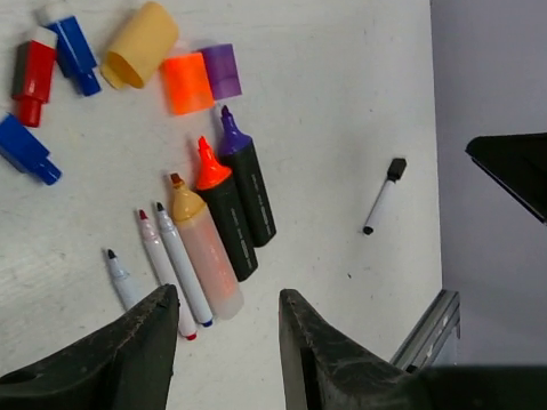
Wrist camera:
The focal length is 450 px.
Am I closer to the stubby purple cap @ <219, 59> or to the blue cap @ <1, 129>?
The blue cap.

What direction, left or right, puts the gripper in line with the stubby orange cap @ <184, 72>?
Left.

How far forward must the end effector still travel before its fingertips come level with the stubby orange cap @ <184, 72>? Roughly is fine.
~0.15 m.

